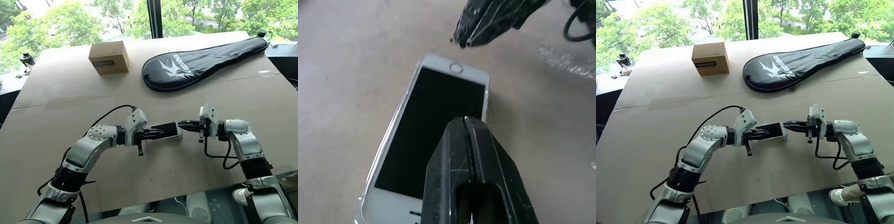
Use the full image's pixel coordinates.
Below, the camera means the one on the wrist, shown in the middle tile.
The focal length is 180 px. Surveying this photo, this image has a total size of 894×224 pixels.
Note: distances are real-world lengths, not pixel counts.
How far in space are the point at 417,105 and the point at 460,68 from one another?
1.67 inches

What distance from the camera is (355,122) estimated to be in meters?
0.117

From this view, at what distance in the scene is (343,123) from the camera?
11.5cm

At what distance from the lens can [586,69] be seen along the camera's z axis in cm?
19.3

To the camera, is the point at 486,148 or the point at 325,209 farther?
the point at 325,209

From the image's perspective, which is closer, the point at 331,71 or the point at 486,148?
the point at 486,148

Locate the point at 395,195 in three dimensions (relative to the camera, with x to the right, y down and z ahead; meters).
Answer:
(-0.025, 0.040, 0.087)

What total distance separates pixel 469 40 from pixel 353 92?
87mm

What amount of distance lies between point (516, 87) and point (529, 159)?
0.065m

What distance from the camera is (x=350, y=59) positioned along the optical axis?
14.5 cm

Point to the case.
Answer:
[360, 205]

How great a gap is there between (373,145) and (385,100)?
0.034 meters

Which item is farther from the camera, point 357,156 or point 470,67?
point 470,67

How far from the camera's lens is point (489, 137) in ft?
0.227

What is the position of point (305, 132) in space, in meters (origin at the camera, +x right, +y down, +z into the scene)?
(-0.084, 0.012, 0.107)

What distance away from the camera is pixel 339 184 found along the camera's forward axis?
0.320ft

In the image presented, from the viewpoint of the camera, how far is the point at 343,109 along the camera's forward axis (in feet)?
0.393

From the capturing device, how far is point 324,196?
9.3cm
